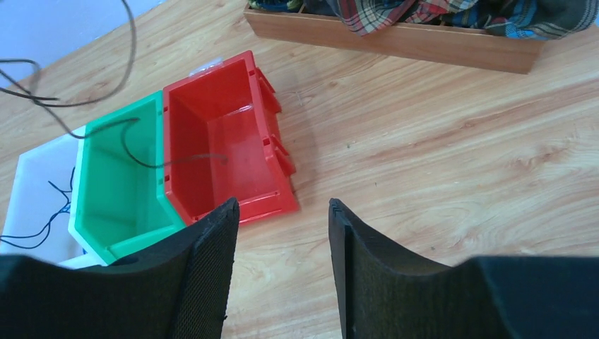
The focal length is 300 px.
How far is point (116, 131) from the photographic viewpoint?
396 mm

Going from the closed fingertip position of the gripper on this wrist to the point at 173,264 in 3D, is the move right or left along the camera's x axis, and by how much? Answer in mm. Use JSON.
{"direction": "left", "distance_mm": 23}

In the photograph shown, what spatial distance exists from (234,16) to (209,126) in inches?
7.92

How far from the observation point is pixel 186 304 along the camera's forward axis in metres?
0.07

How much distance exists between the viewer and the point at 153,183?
42.0cm

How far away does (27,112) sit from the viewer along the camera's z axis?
60.0 centimetres

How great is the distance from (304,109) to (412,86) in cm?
12.9

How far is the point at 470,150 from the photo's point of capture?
0.30 metres

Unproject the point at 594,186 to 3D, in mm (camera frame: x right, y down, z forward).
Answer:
(252, 16, 255)

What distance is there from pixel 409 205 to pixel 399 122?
9.4cm

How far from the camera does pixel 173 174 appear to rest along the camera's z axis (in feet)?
1.03

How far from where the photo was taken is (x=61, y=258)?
413 mm

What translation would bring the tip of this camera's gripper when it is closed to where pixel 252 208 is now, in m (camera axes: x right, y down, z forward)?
(-0.039, 0.022, 0.160)

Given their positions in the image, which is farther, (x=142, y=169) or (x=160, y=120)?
(x=142, y=169)

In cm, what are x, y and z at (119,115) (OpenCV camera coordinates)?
(-22.1, -6.5, 37.5)

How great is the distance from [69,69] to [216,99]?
431mm

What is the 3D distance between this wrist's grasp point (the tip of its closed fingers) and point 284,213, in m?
0.19

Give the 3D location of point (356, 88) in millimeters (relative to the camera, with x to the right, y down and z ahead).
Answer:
(72, -96, 366)

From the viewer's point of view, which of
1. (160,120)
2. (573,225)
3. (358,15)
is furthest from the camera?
(160,120)

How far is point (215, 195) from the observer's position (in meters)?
0.38

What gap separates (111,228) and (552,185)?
0.46 m

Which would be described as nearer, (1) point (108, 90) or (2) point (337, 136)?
(2) point (337, 136)

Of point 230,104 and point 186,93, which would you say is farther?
point 230,104

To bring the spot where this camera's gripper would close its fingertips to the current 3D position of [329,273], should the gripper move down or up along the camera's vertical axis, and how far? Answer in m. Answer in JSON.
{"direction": "down", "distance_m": 0.086}

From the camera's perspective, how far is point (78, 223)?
332mm

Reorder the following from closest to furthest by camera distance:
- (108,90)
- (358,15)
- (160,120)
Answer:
1. (358,15)
2. (160,120)
3. (108,90)

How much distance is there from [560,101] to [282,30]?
32.2 centimetres
